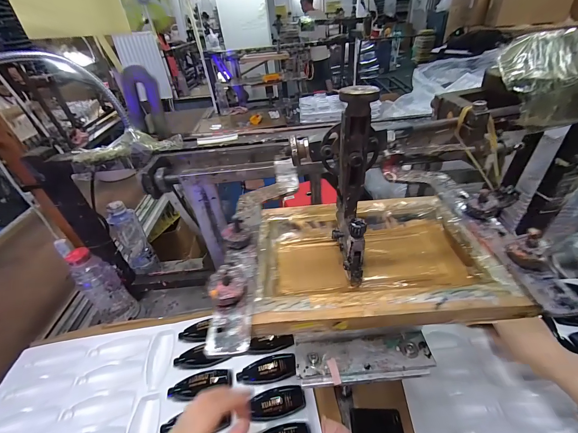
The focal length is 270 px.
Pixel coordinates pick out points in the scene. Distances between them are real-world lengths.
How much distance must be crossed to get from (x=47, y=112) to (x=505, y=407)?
7.694ft

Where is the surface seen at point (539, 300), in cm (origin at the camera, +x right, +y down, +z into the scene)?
(20.1, 6.7, 20.8)

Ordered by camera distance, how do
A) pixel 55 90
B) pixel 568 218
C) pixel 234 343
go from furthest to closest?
pixel 55 90 > pixel 568 218 > pixel 234 343

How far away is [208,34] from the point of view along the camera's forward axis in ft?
5.806

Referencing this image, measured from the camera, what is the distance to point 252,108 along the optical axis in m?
1.973

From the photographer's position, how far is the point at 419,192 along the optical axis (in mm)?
475

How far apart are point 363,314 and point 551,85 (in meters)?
0.245

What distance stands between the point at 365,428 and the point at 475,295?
0.448 meters

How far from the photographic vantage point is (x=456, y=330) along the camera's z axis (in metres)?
0.487

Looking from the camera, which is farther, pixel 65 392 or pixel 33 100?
pixel 33 100

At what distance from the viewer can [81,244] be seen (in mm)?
553

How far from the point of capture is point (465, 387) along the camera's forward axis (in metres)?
0.416

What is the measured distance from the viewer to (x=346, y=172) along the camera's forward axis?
0.227 m

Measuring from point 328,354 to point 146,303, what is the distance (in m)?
0.536

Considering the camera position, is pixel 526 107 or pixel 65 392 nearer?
pixel 526 107

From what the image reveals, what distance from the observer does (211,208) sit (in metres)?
0.479

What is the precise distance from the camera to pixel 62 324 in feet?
2.212

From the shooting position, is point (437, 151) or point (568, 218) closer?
point (437, 151)

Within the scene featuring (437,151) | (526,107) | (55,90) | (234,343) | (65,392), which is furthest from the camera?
(55,90)

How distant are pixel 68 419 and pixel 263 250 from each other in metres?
0.470

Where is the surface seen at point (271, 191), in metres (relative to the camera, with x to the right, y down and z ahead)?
(-0.024, -0.035, 0.372)

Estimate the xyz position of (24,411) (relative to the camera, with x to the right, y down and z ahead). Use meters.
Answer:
(-0.438, 0.325, 0.456)

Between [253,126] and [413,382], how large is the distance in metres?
1.557
